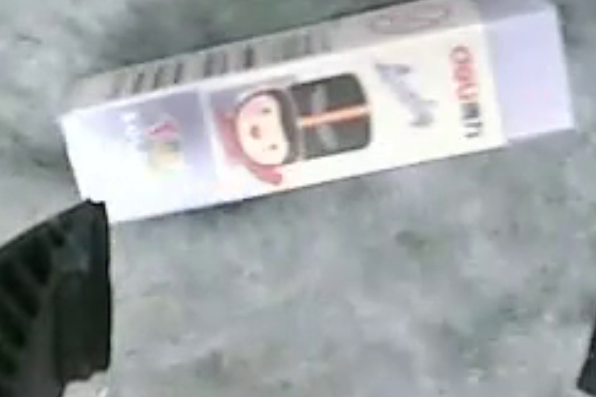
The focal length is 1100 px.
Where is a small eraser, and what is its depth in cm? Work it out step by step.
Pixel: (437, 77)
Endpoints: (69, 152), (562, 52)
Apparent size = √((562 − 69)² + (152 − 52)²) = 503 px
True size ≈ 6.5 cm
Depth = focal length × true size / apparent size = 1100 × 6.5 / 503 = 14.2 cm
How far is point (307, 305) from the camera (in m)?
0.164
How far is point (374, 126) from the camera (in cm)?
14.3
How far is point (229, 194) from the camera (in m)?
0.147
